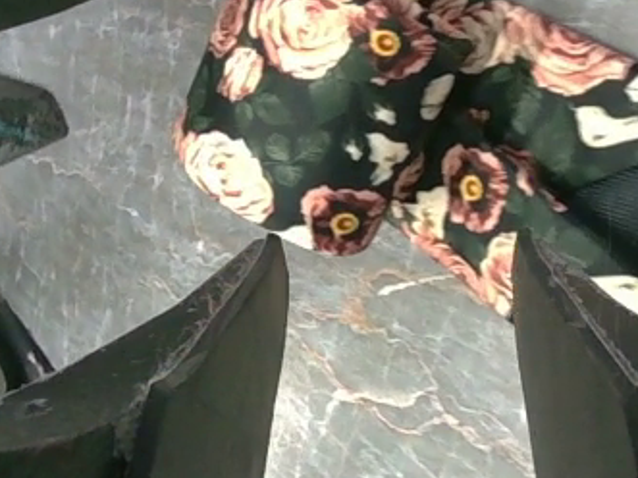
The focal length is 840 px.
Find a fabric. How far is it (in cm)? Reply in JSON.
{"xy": [401, 103], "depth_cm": 19.8}
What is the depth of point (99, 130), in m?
0.350
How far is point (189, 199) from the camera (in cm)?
31.3
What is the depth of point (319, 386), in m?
0.273
